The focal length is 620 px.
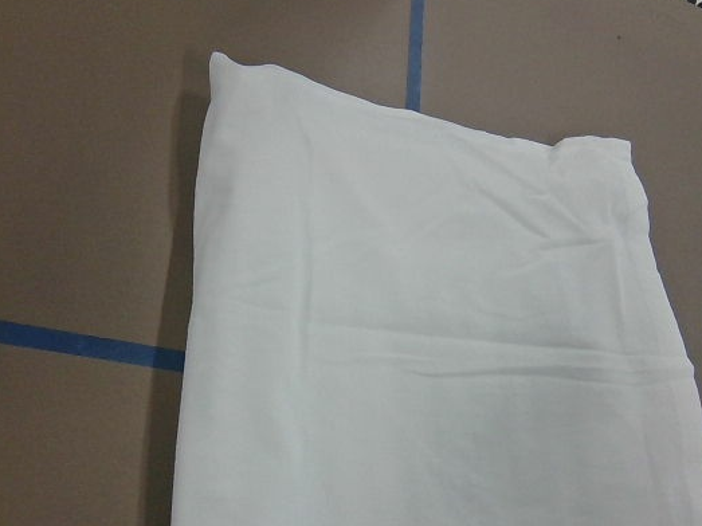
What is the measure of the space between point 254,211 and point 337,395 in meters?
0.107

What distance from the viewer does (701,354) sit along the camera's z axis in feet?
1.444

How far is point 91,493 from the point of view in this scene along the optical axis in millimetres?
262

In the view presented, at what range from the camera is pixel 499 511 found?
33.2 centimetres

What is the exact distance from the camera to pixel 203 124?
13.56 inches

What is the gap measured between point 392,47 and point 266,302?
0.204 m

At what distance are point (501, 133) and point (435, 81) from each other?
0.190ft

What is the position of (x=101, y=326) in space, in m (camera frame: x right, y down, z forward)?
(-0.116, 0.030, 0.287)

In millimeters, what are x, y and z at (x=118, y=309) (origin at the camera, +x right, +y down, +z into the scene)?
(-110, 22, 293)

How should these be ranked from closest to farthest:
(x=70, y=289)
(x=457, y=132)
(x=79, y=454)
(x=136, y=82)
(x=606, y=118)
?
(x=79, y=454), (x=70, y=289), (x=136, y=82), (x=457, y=132), (x=606, y=118)

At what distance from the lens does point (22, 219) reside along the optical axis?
28.9cm

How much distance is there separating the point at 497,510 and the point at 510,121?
25.9 centimetres

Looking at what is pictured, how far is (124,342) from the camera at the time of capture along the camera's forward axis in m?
0.288

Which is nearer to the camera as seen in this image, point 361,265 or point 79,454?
point 79,454

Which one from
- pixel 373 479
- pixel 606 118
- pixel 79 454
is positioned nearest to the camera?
pixel 79 454

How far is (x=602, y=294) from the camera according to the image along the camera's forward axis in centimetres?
41.7

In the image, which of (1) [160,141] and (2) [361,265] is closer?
(1) [160,141]

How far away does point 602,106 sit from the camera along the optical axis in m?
0.487

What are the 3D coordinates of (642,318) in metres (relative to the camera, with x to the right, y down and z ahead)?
(0.195, 0.037, 0.422)

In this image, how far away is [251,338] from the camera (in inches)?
12.32

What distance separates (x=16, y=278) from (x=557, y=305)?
1.008 feet

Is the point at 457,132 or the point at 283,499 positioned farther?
the point at 457,132

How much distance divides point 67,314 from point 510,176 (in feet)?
0.939
